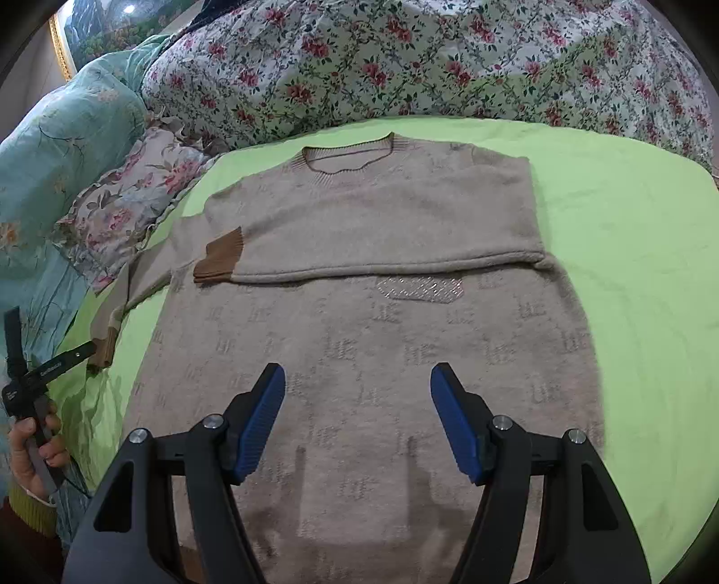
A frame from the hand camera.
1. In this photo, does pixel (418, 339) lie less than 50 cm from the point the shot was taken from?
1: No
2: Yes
2
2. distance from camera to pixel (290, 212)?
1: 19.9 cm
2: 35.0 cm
2
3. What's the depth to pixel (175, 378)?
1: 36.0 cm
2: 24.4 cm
2
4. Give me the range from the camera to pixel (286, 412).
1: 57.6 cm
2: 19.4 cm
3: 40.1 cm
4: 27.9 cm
2
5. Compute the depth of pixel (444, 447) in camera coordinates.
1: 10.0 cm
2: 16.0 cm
2
